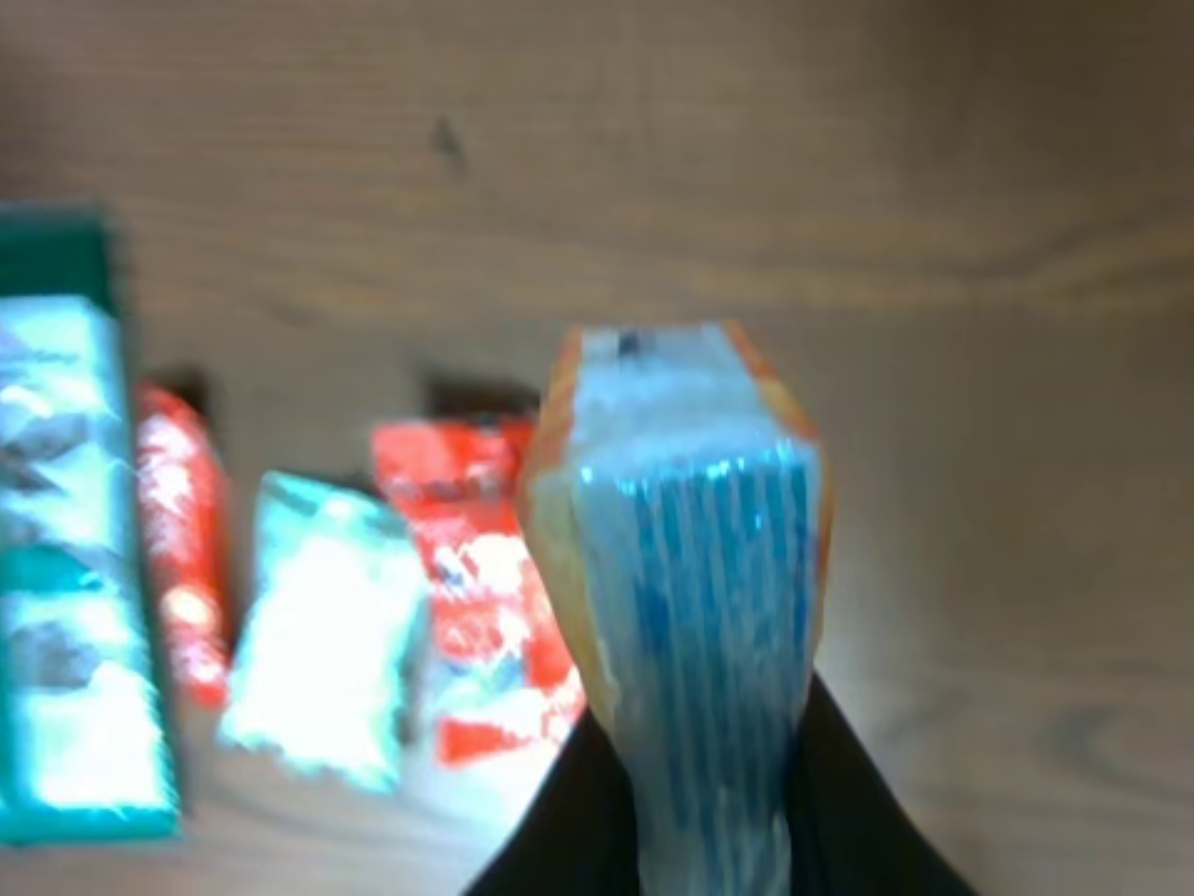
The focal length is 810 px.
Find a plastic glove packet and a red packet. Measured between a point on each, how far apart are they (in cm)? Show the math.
Plastic glove packet: at (327, 655), depth ≈ 35.9 cm
Red packet: at (182, 476), depth ≈ 37.1 cm
Offset in the image plane ≈ 10.8 cm
Depth offset = 37.1 − 35.9 = 1.2 cm
Distance = √(offset in the image plane² + depth offset²) = √(10.8² + 1.2²) = 10.9 cm
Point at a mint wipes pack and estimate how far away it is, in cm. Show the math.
Position in the image: (38, 760)
Edges: (41, 207), (41, 840)
Size in pixels = 840 − 207 = 633 px
True size ≈ 30.6 cm
Depth = focal length × true size ÷ size in pixels = 810 × 30.6 ÷ 633 = 39.2 cm
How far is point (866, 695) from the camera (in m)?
0.378
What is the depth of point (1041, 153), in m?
0.345
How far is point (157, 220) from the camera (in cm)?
36.5
